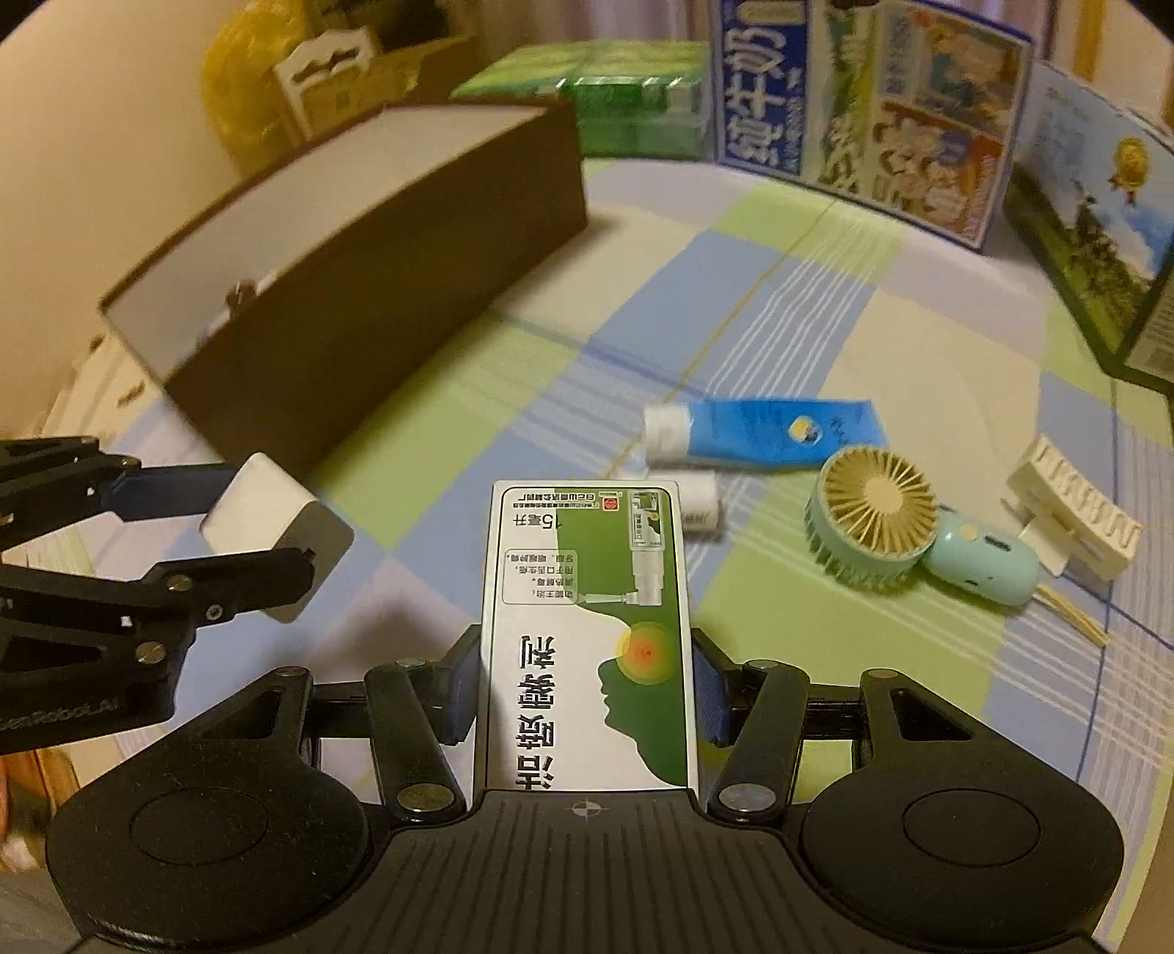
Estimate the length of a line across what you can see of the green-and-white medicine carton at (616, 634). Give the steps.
True size ≈ 4.8 cm
Endpoints: (481, 639), (690, 632)
Apparent size = √((690 - 481)² + (639 - 632)²) = 209 px
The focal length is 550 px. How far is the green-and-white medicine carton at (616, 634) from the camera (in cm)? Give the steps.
Distance from the camera = focal length × true size / apparent size = 550 × 4.8 / 209 = 12.6 cm
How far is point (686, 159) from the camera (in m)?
0.478
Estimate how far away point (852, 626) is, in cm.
22.5
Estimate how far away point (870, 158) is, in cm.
36.8
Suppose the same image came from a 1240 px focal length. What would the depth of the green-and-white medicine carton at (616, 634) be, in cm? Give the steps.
Distance from the camera = focal length × true size / apparent size = 1240 × 4.8 / 209 = 28.5 cm
